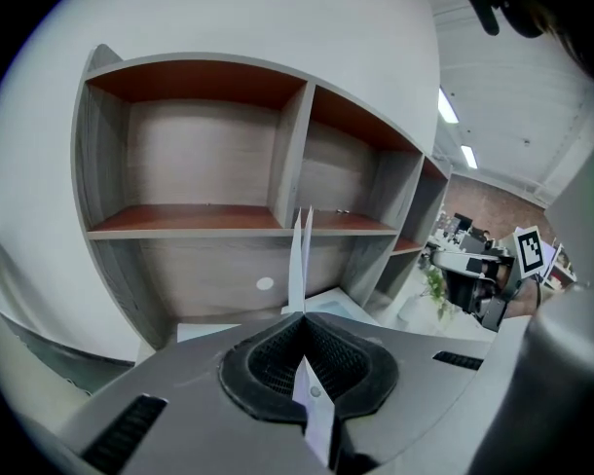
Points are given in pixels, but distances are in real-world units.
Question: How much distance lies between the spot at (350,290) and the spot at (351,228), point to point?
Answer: That's roughly 326 millimeters.

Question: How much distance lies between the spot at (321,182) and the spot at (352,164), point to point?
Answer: That's roughly 107 millimeters.

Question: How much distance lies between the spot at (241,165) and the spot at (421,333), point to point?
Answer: That's roughly 794 millimeters.

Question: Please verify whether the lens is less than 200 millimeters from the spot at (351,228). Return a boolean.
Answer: False

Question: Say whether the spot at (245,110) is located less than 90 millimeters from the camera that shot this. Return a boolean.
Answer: False

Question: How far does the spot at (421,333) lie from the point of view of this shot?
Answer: I'd say 404 millimeters.

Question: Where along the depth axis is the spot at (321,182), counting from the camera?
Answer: 348 millimeters.

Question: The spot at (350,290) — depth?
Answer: About 505 millimeters from the camera.

